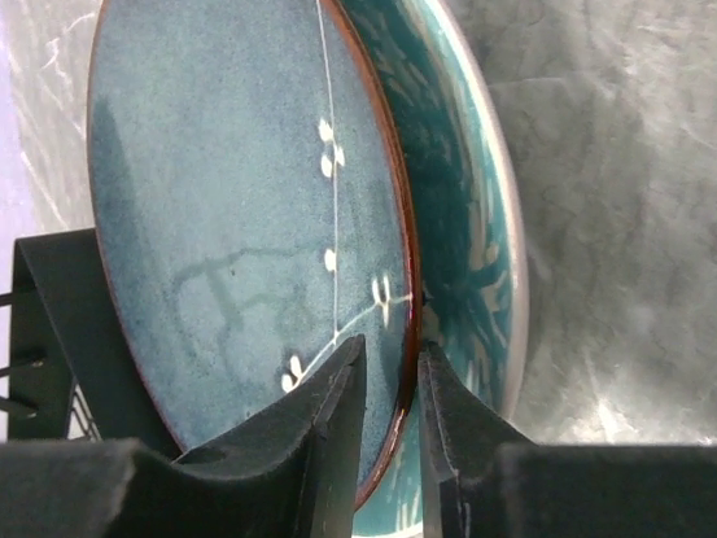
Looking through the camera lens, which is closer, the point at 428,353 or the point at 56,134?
the point at 428,353

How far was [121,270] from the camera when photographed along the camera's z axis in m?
0.276

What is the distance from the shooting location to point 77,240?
316 millimetres

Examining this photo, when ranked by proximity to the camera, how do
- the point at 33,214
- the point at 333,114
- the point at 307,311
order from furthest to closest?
the point at 33,214, the point at 307,311, the point at 333,114

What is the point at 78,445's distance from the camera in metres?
0.036

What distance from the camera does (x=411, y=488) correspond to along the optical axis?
157 mm

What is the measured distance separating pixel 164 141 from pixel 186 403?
0.112 m

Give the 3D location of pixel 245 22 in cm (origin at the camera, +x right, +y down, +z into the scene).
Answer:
(-3.3, -7.4, 17.4)

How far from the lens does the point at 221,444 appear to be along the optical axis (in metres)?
0.081

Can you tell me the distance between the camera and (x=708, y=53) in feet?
0.352

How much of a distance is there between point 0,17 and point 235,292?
1.508 ft

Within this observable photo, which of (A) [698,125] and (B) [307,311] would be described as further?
(B) [307,311]

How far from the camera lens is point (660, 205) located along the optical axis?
0.395 ft

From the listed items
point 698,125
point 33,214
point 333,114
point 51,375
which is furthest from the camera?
point 33,214

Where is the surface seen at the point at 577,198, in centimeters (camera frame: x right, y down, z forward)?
(5.4, -1.7, 13.5)

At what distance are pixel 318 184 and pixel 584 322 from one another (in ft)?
0.280

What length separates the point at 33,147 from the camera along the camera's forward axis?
535 millimetres

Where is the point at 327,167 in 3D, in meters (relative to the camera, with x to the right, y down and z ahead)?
(-0.009, -0.029, 0.165)

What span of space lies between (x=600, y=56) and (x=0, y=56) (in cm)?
57.4

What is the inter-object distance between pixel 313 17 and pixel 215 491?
0.448 feet

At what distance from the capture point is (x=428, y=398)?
101 mm

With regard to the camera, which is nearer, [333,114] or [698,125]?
[698,125]

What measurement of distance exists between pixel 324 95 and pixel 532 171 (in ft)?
0.198
